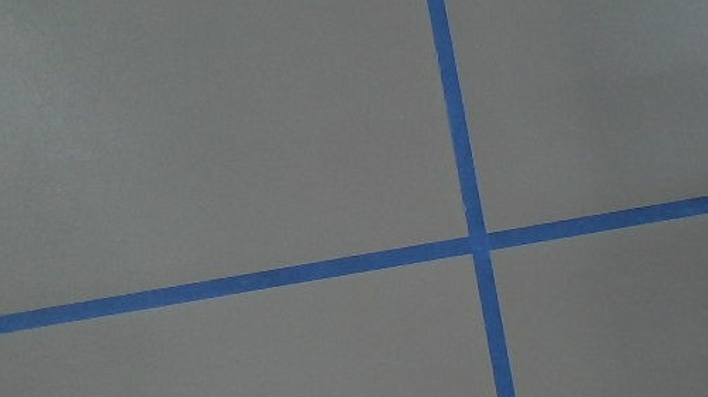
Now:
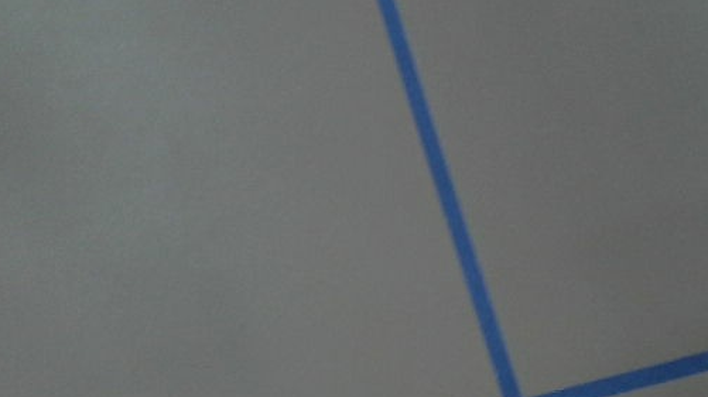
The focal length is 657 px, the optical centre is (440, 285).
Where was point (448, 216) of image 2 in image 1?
[433, 56]
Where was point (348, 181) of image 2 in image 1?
[337, 9]
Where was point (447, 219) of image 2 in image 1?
[431, 58]
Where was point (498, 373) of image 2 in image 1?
[465, 207]
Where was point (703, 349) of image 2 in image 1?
[650, 203]
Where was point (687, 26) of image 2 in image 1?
out of view
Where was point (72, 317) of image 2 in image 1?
[25, 110]
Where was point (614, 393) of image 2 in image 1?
[569, 234]
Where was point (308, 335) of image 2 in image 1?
[282, 154]
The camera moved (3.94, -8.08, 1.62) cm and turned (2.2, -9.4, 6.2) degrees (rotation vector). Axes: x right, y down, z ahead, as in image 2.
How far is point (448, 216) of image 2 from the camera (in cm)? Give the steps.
In image 1: (433, 56)
Lens distortion: small
Corrected for the turn = (433, 56) rotated by (-2.2, 9.4, -6.2) degrees = (517, 78)
Parallax in y = 78 − 216 = -138 px
Pixels from centre = 78 − 285 = -207 px
Depth = (focal length × move down − pixels from centre × move ahead) / parallax = (657 × (-8.08) − (-207) × 1.62) / (-138) = (-5308.56 − (-335.34)) / (-138) = -4973.22 / (-138) = 36.0 cm
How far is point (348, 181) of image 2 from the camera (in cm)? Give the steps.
In image 1: (337, 9)
Lens distortion: small
Corrected for the turn = (337, 9) rotated by (-2.2, 9.4, -6.2) degrees = (419, 49)
Parallax in y = 49 − 181 = -132 px
Pixels from centre = 49 − 285 = -236 px
Depth = (focal length × move down − pixels from centre × move ahead) / parallax = (657 × (-8.08) − (-236) × 1.62) / (-132) = (-5308.56 − (-382.32)) / (-132) = -4926.24 / (-132) = 37.3 cm
